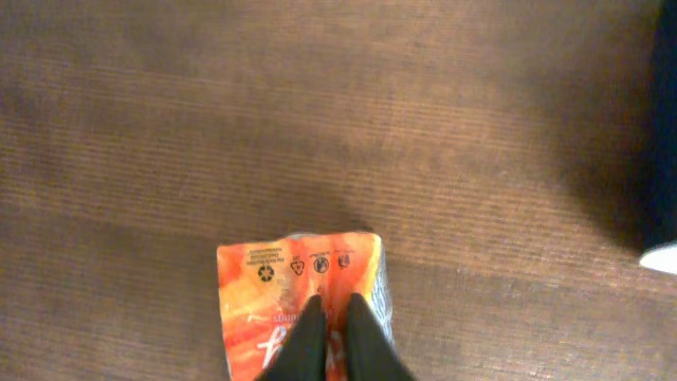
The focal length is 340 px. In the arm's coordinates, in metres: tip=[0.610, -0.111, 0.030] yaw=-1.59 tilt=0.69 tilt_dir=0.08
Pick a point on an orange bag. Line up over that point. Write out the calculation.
Orange bag: at (273, 273)
Where the gripper would land: (335, 312)
Error right in the image ~ -0.017 m
Error up in the image ~ 0.011 m
Image right, in the arm's axes = (cos(yaw), sin(yaw)) = (cos(-1.59), sin(-1.59)) = (-0.019, -1.000)
Image up, in the arm's axes = (-sin(yaw), cos(yaw)) = (1.000, -0.019)
Move = error right * image right + error up * image up = -0.017 * (-0.019, -1.000) + 0.011 * (1.000, -0.019) = (0.011, 0.017) m
New position = tip + move = (0.610, -0.111) + (0.011, 0.017) = (0.621, -0.094) m
Distance to move = sqrt(0.011**2 + 0.017**2) = 0.02025 m
Already lined up (within 0.02 m)? 0.02025 >= 0.02, so no
